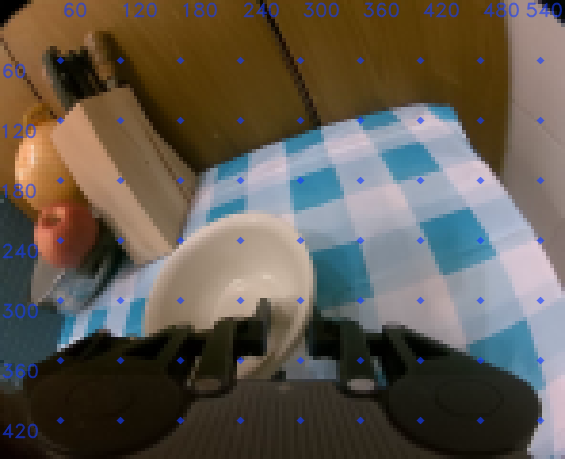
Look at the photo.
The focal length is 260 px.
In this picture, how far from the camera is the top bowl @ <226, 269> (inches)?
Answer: From where the picture was taken, the top bowl @ <226, 269> is about 6.9 inches away.
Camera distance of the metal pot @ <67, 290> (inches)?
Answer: The distance from the camera to the metal pot @ <67, 290> comes out to 10.8 inches.
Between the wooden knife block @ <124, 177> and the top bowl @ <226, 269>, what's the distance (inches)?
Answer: In the real scene, the wooden knife block @ <124, 177> and the top bowl @ <226, 269> are separated by 7.0 inches, point to point.
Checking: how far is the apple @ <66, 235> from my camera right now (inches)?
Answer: From the viewpoint of this photo, the apple @ <66, 235> is 8.4 inches away.
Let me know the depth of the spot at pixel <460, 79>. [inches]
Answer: The distance from the camera to the spot at pixel <460, 79> is 11.0 inches.
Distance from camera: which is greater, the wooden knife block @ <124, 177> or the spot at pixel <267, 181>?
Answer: Of the wooden knife block @ <124, 177> and the spot at pixel <267, 181>, the one farther from the camera is the spot at pixel <267, 181>.
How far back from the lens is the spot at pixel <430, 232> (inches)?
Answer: The estimated depth of the spot at pixel <430, 232> from the camera is 7.9 inches.
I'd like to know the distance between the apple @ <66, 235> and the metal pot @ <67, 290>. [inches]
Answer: The Euclidean distance from the apple @ <66, 235> to the metal pot @ <67, 290> measures 4.6 inches.
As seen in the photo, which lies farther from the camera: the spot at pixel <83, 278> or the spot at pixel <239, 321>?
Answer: Of the spot at pixel <83, 278> and the spot at pixel <239, 321>, the more remote from the camera is the spot at pixel <83, 278>.
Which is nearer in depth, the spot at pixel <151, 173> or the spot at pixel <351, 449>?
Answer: Of the spot at pixel <151, 173> and the spot at pixel <351, 449>, the one in front from the camera's view is the spot at pixel <351, 449>.
